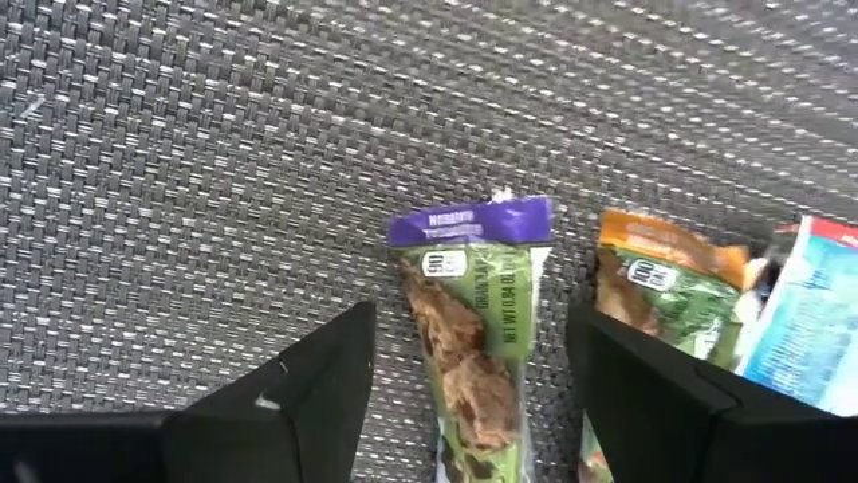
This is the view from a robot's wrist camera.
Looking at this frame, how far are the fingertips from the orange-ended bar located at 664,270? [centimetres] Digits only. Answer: 5.5
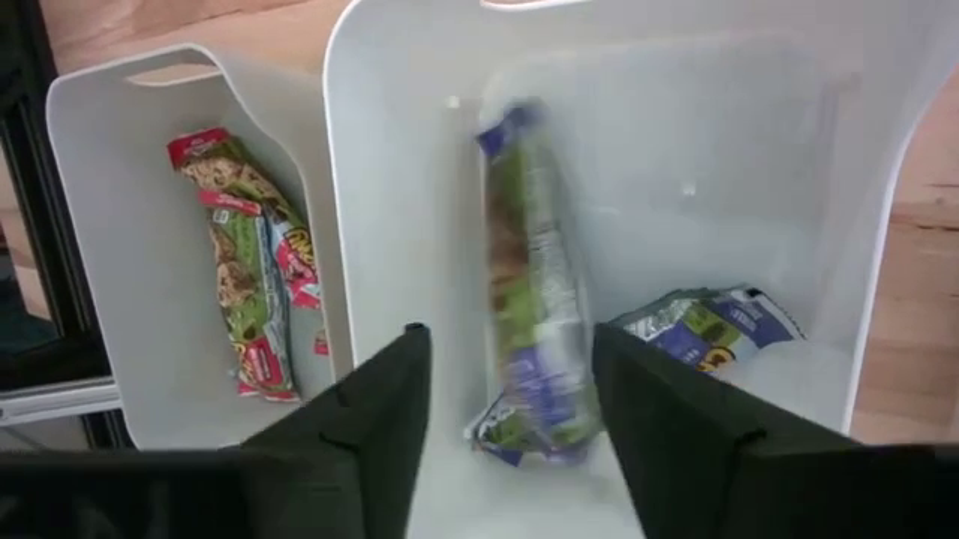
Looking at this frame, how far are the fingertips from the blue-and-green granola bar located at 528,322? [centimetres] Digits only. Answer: 7.3
